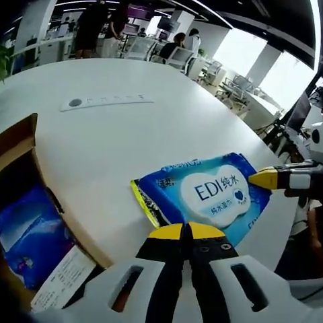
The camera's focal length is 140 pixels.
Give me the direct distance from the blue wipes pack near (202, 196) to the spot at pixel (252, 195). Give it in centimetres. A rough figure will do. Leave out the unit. 9
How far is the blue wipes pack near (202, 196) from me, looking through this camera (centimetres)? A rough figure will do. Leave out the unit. 14
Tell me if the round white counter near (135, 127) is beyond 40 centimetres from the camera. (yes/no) no
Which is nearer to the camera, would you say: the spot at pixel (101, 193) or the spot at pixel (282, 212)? spot at pixel (101, 193)
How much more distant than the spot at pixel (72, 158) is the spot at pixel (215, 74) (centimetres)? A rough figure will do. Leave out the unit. 332
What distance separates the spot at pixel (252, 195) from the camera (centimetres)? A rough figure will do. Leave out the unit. 17
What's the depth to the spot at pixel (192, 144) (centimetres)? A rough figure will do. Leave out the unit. 35
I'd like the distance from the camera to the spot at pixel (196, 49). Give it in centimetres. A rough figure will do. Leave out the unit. 222
